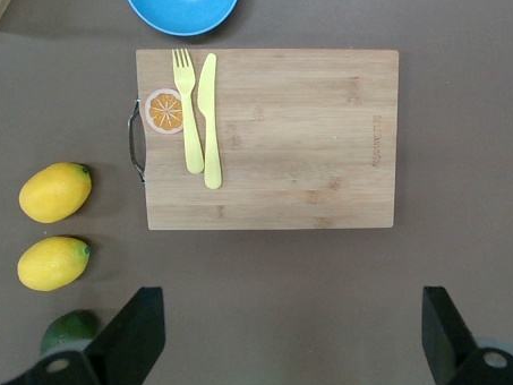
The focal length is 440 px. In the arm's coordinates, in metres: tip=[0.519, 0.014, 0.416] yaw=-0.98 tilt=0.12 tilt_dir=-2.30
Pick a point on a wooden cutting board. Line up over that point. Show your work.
Wooden cutting board: pixel (307, 117)
Going straight down, the gripper lands at: (304, 114)
Gap right in the image ≈ 0.005 m
Gap up in the image ≈ -0.003 m
Image right, in the arm's axes = (cos(yaw), sin(yaw)) = (cos(-0.98), sin(-0.98)) = (0.557, -0.830)
Image up, in the arm's axes = (-sin(yaw), cos(yaw)) = (0.830, 0.557)
Move = gap right × image right + gap up × image up = 0.005 × (0.557, -0.830) + (-0.003) × (0.830, 0.557) = (0.000, -0.006) m
Target = tip + move = (0.519, 0.014) + (0.000, -0.006) = (0.519, 0.008) m
Distance to move = √(0.000² + (-0.006)²) = 0.006 m
Lined up already (within 0.02 m)? 0.006 < 0.02, so yes
